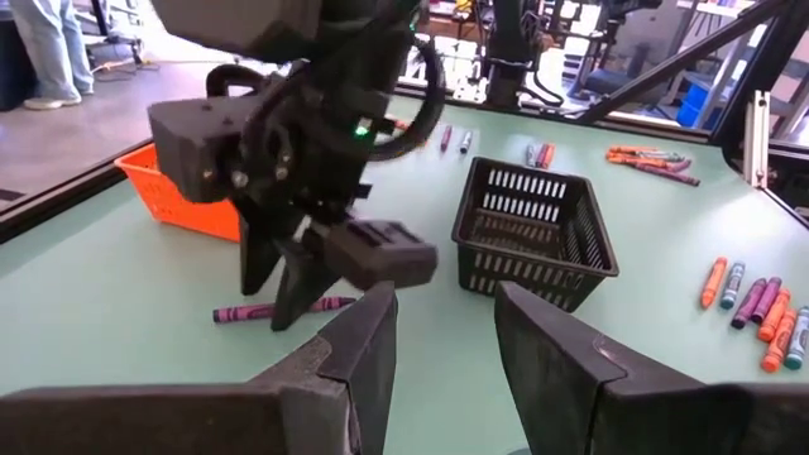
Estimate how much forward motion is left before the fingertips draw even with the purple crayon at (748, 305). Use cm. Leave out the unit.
22.1
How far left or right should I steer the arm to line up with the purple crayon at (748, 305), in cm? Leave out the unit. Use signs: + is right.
+29.2
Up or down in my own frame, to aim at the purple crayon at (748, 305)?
down
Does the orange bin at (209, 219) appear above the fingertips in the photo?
yes
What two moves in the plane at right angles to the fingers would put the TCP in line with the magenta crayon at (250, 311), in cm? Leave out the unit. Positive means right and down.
-12.8, +10.6
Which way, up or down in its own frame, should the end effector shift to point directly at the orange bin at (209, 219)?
down
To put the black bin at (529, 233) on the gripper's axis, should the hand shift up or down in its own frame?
down
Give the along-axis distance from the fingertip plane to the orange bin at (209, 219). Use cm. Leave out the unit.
24.6
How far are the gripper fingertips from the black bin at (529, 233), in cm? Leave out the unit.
33.5
